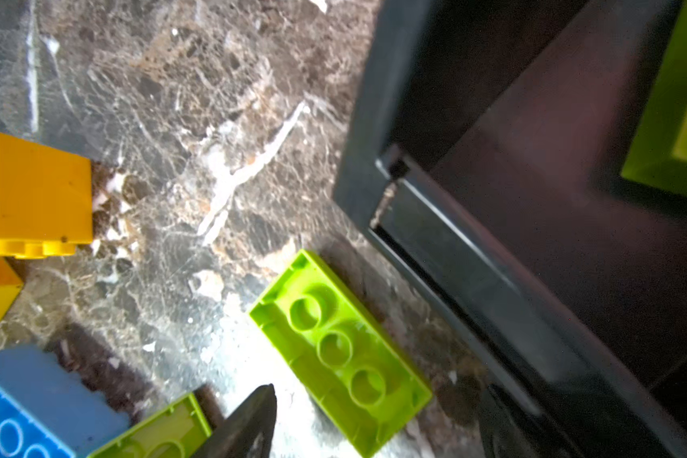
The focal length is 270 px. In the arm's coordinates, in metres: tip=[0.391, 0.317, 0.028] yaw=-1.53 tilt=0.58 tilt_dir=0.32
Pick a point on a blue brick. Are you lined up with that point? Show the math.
Blue brick: at (71, 431)
Spot straight below the gripper: (372, 399)
Gap right in the picture ≈ -0.117 m
Gap up in the picture ≈ -0.014 m
Picture right, in the arm's axes = (cos(yaw), sin(yaw)) = (cos(-1.53), sin(-1.53)) = (0.041, -0.999)
Picture up, in the arm's axes = (-sin(yaw), cos(yaw)) = (0.999, 0.041)
Move = gap right × picture right + gap up × picture up = -0.117 × (0.041, -0.999) + (-0.014) × (0.999, 0.041) = (-0.019, 0.116) m
New position = tip + move = (0.391, 0.317) + (-0.019, 0.116) = (0.372, 0.433) m
Distance to move = √((-0.019)² + 0.116²) = 0.118 m
Lined up (within 0.02 m)? 0.118 ≥ 0.02, so no
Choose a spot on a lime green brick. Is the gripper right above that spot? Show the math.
Lime green brick: at (149, 451)
Spot straight below the gripper: (372, 399)
Gap right in the picture ≈ -0.083 m
Gap up in the picture ≈ -0.019 m
Picture right, in the arm's axes = (cos(yaw), sin(yaw)) = (cos(-1.53), sin(-1.53)) = (0.041, -0.999)
Picture up, in the arm's axes = (-sin(yaw), cos(yaw)) = (0.999, 0.041)
Move = gap right × picture right + gap up × picture up = -0.083 × (0.041, -0.999) + (-0.019) × (0.999, 0.041) = (-0.022, 0.082) m
New position = tip + move = (0.391, 0.317) + (-0.022, 0.082) = (0.369, 0.399) m
Distance to move = √((-0.022)² + 0.082²) = 0.085 m
Lined up (within 0.02 m)? 0.085 ≥ 0.02, so no
